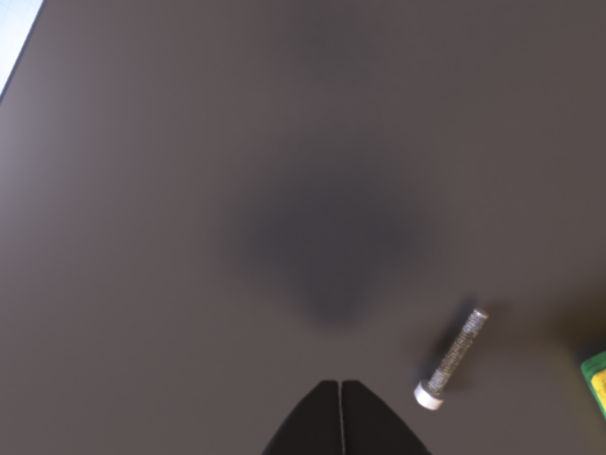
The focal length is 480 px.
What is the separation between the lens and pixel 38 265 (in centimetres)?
15.5

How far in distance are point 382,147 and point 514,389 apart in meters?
0.10

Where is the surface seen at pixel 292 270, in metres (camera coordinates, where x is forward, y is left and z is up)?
(0.153, 0.003, -0.014)

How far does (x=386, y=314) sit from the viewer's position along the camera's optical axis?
158 millimetres

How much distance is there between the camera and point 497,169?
0.455 feet

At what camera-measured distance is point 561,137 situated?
0.14 meters

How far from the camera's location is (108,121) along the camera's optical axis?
0.14 meters

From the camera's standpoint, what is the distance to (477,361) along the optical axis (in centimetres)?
16.4

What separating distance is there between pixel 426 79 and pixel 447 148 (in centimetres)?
2.1

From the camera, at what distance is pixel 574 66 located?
12.7 centimetres

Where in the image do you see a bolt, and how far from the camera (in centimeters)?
[433,386], 16.1 centimeters

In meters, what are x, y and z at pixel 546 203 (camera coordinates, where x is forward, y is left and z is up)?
(0.142, -0.074, 0.007)

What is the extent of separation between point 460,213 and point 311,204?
45 mm

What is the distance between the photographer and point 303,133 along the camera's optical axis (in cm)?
13.7
